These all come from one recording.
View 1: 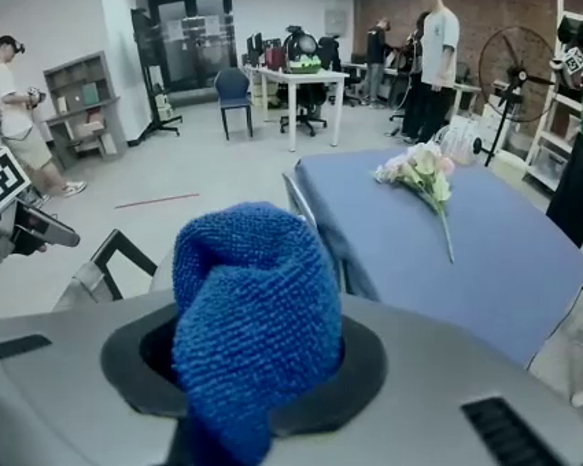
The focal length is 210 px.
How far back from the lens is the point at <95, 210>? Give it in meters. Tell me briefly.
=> About 1.26m.
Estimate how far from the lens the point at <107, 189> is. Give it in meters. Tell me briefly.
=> It's about 1.47m away.
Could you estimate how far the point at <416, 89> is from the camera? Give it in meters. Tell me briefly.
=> I'd say 1.80m.
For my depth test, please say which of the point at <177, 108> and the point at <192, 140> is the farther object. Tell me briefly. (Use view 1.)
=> The point at <177, 108>.
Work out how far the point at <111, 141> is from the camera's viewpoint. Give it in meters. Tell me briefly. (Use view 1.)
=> Around 1.74m.
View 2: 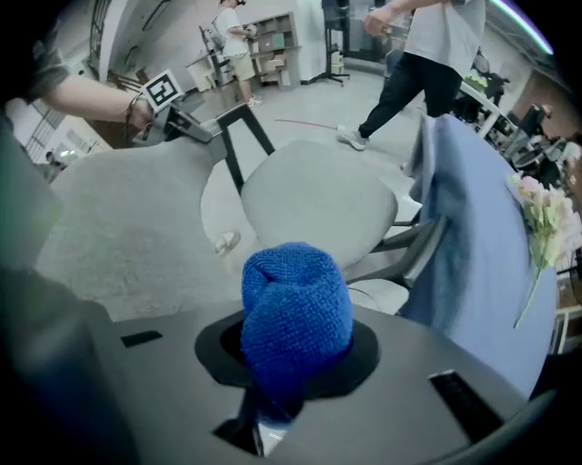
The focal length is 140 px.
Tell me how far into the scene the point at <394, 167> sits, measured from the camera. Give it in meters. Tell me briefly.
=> The camera is 0.89m from the point at <394, 167>.
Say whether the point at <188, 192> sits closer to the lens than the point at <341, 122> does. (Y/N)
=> Y
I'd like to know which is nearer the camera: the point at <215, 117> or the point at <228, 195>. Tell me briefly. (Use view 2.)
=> The point at <215, 117> is closer to the camera.
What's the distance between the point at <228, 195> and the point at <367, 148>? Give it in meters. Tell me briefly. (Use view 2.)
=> ~1.20m
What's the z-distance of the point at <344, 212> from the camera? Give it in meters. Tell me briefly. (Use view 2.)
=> It's roughly 0.33m from the lens.
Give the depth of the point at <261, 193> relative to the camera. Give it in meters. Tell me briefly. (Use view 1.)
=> I'd estimate 1.52m.
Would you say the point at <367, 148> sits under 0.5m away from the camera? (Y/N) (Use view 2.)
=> N
